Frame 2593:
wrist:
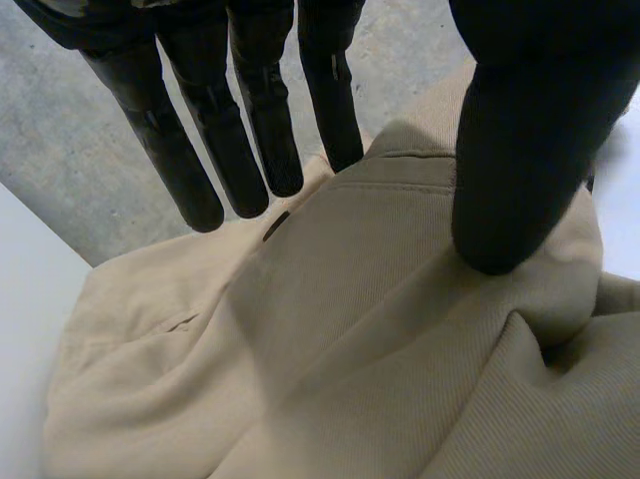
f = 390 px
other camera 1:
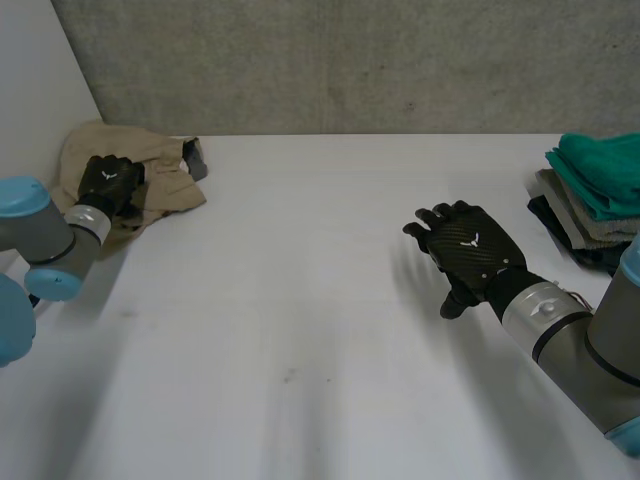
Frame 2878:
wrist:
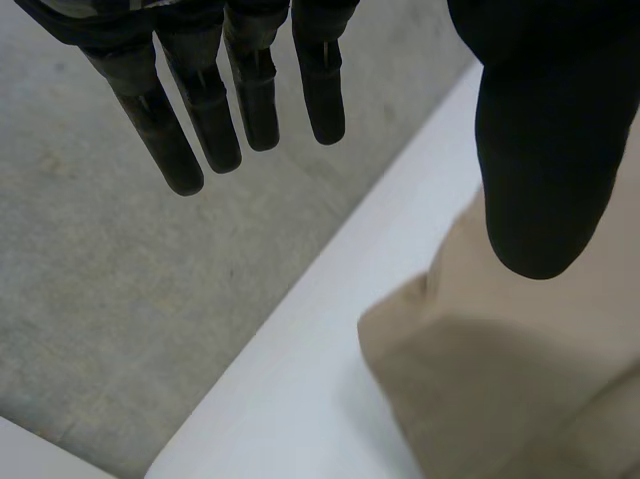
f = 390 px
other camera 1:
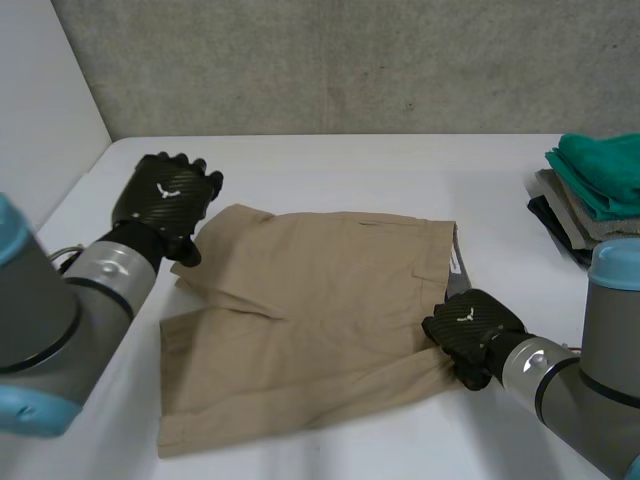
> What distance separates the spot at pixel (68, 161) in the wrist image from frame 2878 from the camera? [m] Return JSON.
{"estimate_m": 0.570}
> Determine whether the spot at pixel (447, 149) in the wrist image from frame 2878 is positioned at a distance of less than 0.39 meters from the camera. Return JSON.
{"estimate": false}
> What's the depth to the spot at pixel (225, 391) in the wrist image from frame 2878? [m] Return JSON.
{"estimate_m": 0.597}
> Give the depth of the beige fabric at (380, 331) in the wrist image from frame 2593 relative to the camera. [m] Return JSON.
{"estimate_m": 0.093}
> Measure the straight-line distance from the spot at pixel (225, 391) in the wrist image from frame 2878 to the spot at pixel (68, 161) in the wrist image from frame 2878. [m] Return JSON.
{"estimate_m": 0.415}
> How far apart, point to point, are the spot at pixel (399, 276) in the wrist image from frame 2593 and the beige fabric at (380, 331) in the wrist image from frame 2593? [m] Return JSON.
{"estimate_m": 0.020}
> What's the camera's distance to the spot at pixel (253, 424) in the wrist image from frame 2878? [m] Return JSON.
{"estimate_m": 0.455}
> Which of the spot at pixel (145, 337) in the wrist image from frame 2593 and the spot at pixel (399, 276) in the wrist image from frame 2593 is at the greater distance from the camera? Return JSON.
{"estimate": "spot at pixel (145, 337) in the wrist image from frame 2593"}
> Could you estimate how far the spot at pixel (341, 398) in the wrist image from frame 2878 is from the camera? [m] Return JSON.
{"estimate_m": 0.362}
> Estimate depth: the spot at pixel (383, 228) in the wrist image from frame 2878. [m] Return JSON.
{"estimate_m": 0.565}
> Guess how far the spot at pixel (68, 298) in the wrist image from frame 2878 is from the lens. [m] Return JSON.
{"estimate_m": 0.581}
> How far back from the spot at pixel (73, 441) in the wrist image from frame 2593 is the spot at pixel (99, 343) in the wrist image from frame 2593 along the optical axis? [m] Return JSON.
{"estimate_m": 0.091}
